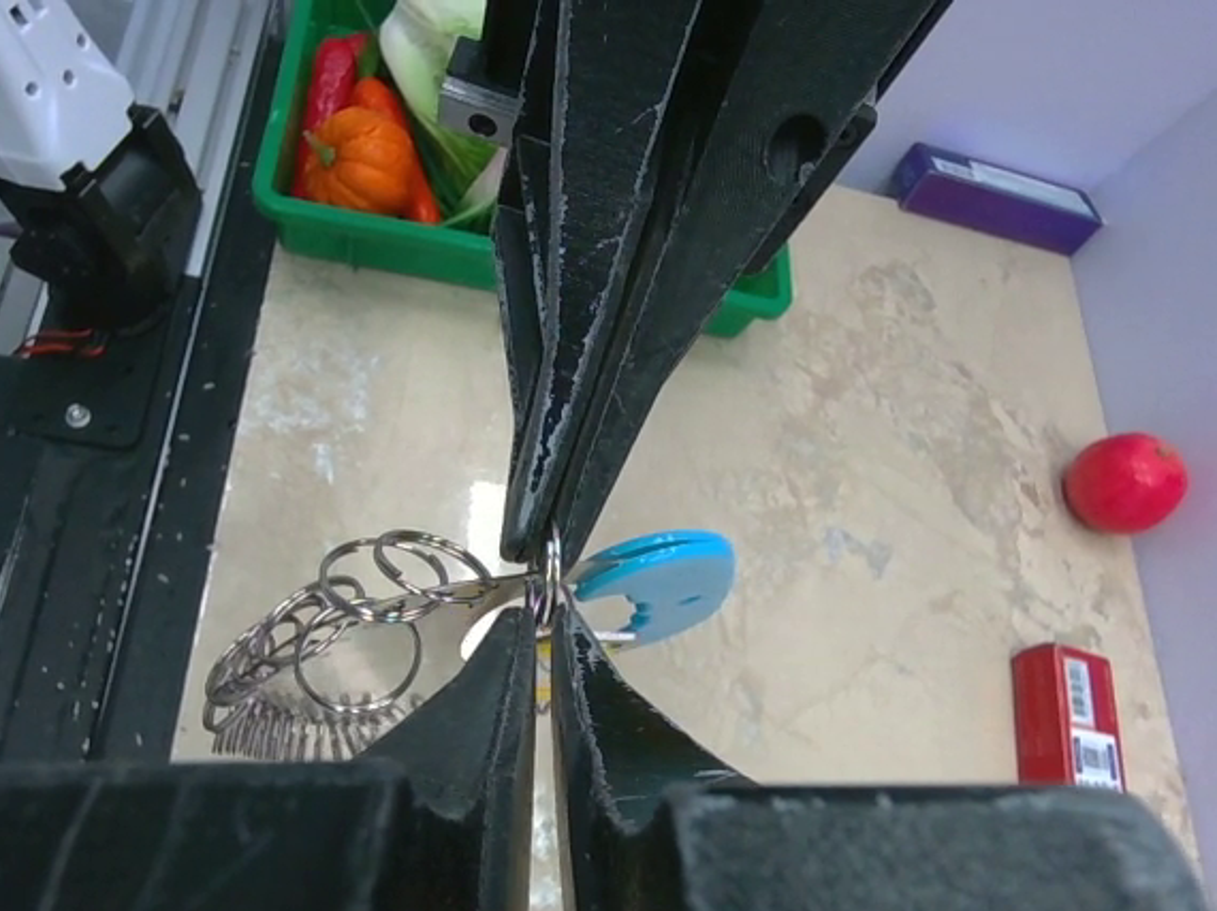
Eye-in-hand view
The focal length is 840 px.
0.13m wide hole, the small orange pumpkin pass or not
yep

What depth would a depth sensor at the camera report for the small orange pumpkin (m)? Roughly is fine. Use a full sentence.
In camera coordinates, the small orange pumpkin has a depth of 0.52m.

